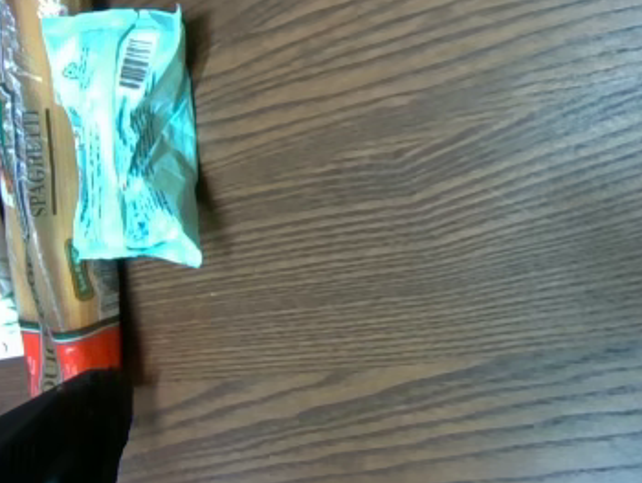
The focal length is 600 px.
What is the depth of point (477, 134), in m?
0.232
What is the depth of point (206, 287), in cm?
31.1
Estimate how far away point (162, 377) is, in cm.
33.6
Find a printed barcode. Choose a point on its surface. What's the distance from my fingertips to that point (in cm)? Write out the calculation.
Where the fingertips would meet: at (409, 403), depth ≈ 9.5 cm
Printed barcode: at (142, 43), depth ≈ 27.7 cm
Ahead = object depth − fingertip depth = 27.7 − 9.5 = 18.2 cm
Right of the fingertips ≈ -12.5 cm
Down from the fingertips ≈ -10.1 cm
Straight-line distance = √(ahead² + right² + down²) = √(18.2² + (-12.5)² + (-10.1)²) = 24.3 cm
